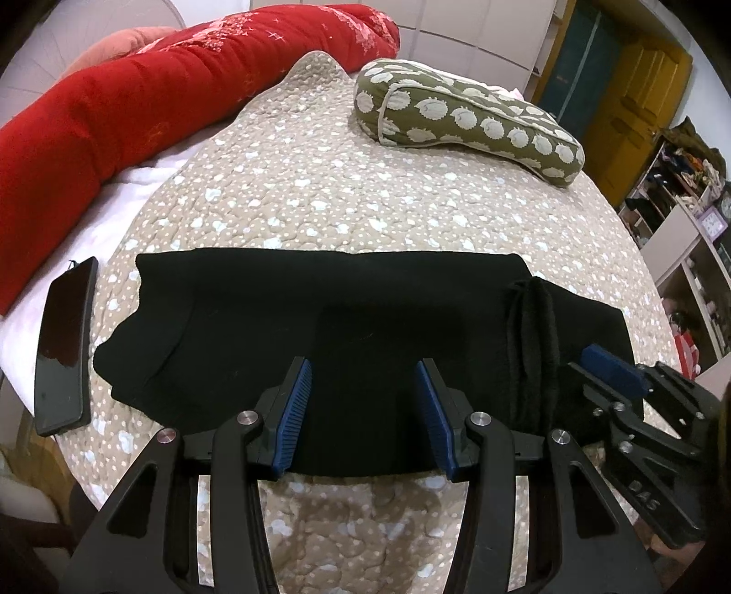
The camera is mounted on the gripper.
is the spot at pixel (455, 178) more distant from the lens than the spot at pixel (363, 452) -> Yes.
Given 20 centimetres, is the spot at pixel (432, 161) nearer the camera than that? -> No.
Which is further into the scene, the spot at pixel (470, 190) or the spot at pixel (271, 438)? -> The spot at pixel (470, 190).
